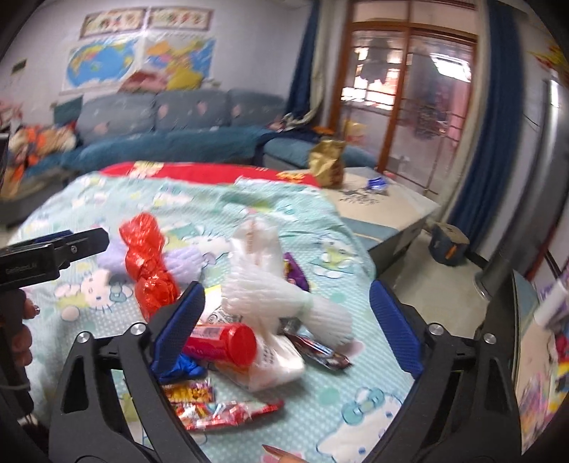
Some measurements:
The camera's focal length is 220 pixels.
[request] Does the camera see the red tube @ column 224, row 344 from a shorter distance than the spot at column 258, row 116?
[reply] yes
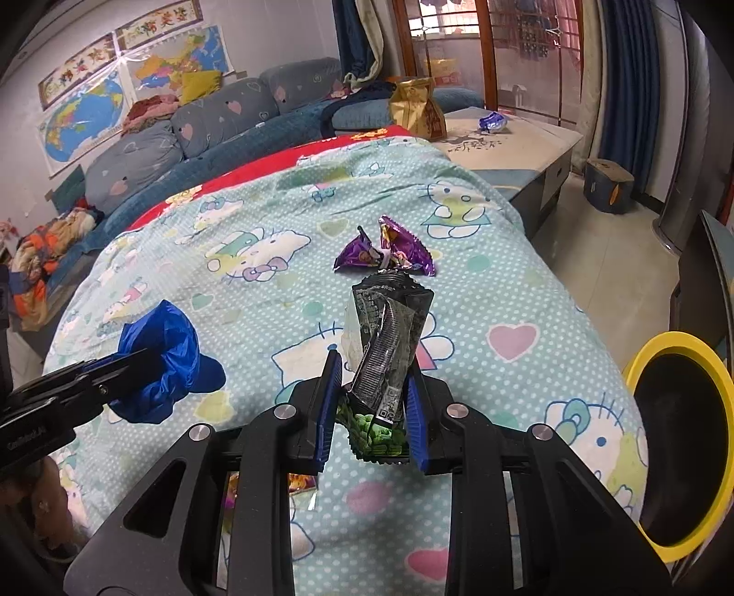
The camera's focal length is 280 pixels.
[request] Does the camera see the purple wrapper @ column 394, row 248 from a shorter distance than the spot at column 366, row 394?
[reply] no
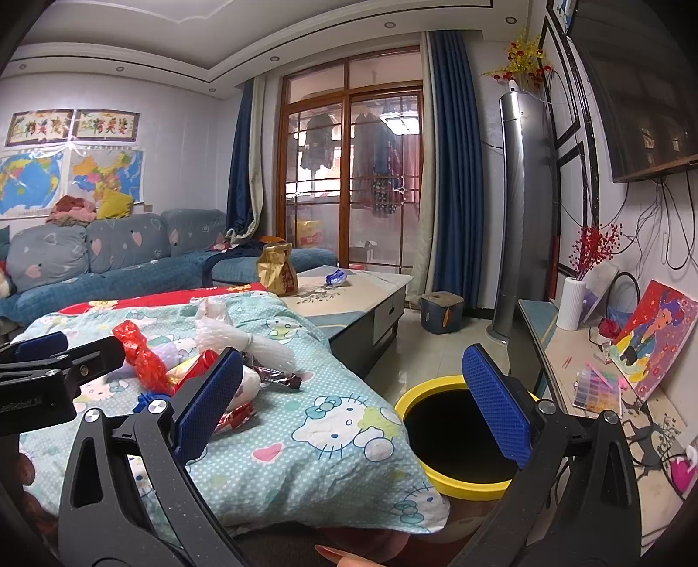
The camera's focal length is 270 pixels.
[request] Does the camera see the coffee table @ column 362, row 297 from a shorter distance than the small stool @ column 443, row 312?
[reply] yes
